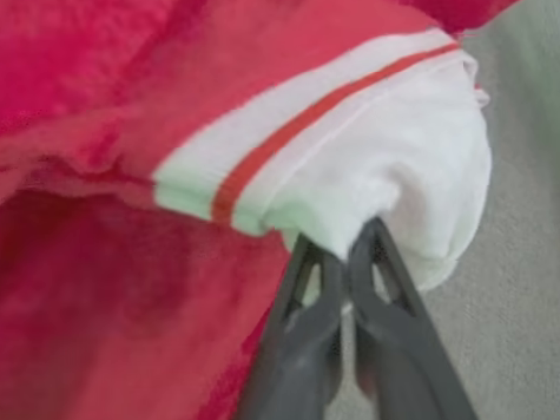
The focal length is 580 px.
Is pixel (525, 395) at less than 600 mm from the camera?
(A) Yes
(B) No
(A) Yes
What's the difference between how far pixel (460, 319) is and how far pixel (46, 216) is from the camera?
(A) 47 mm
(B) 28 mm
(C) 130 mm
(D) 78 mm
(D) 78 mm
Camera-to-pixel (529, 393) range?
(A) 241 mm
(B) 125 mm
(A) 241 mm
